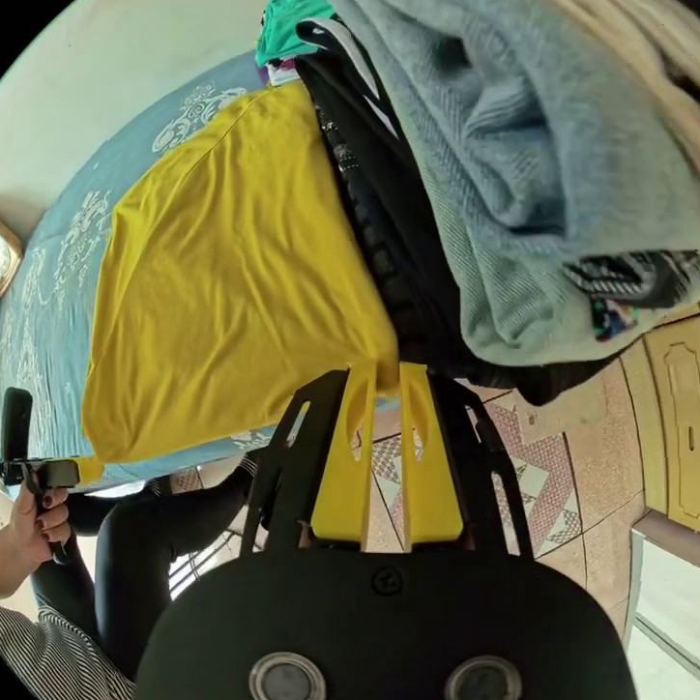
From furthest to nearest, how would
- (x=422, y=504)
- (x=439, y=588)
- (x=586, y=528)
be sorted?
1. (x=586, y=528)
2. (x=422, y=504)
3. (x=439, y=588)

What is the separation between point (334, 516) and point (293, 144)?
310 millimetres

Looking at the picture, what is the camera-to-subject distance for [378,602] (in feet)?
0.119

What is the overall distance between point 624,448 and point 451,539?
1.071 metres

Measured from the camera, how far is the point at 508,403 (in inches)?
26.72

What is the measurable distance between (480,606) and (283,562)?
0.133 feet

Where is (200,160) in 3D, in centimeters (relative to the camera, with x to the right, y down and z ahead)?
(-18.7, -22.8, 26.2)

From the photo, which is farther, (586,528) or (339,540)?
(586,528)

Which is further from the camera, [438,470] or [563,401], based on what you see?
[563,401]

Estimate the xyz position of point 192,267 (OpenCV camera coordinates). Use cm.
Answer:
(-15.6, -8.2, 24.2)

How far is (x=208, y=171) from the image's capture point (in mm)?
261

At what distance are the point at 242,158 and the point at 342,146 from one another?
14.5 cm

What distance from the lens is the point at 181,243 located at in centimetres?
24.8

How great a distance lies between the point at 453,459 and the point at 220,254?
260 mm

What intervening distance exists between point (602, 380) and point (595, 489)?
1.230 feet

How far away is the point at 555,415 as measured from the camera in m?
0.644

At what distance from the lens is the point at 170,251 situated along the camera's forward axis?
247 millimetres

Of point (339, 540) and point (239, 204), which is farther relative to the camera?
point (239, 204)

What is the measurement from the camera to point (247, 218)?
0.239 metres

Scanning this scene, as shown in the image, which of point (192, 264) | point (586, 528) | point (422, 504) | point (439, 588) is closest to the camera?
point (439, 588)

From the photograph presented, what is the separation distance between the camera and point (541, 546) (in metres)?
0.586

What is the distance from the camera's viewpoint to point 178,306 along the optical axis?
0.785 ft

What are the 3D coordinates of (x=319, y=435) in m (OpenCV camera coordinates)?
(-0.010, 0.027, 0.083)
